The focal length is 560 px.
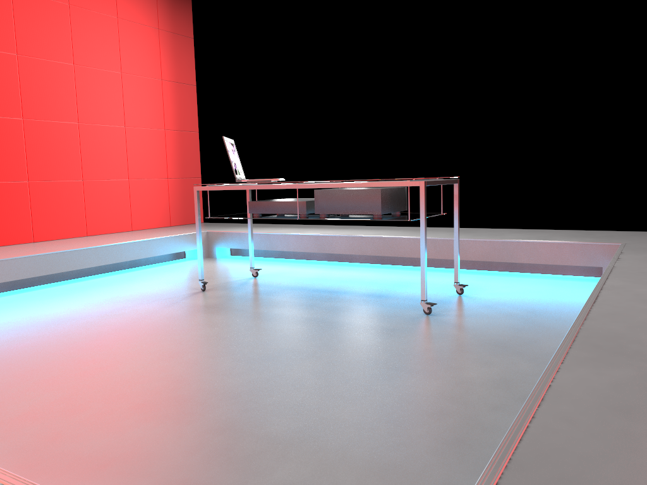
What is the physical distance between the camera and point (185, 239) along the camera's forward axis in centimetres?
496

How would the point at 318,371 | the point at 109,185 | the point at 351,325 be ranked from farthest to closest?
the point at 109,185
the point at 351,325
the point at 318,371

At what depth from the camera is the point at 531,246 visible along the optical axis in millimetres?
3711

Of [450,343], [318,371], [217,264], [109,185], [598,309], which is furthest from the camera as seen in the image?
[109,185]

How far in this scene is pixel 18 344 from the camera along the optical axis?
2524mm

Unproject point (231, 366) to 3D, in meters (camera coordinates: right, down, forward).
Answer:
(-0.35, 0.47, 2.14)

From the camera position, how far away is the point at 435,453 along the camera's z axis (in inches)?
55.9

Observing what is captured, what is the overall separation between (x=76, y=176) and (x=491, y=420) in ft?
14.4

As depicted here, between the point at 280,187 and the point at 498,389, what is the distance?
5.88 feet

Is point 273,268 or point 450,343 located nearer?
point 450,343

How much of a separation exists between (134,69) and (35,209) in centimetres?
170

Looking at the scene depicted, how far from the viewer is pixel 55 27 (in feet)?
15.4

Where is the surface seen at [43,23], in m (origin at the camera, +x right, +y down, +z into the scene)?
(-2.31, -1.81, 4.61)

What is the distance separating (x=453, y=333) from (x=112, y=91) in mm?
4138

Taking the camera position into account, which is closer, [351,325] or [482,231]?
[351,325]

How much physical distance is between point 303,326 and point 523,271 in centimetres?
197

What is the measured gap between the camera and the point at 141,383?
198 cm

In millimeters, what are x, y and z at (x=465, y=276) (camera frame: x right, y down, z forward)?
(983, 234, 3883)

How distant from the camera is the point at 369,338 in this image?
246 cm

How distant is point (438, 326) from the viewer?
8.55 feet

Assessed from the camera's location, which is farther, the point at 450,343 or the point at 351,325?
the point at 351,325

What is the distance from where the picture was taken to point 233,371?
208 cm

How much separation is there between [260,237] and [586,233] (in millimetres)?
2595
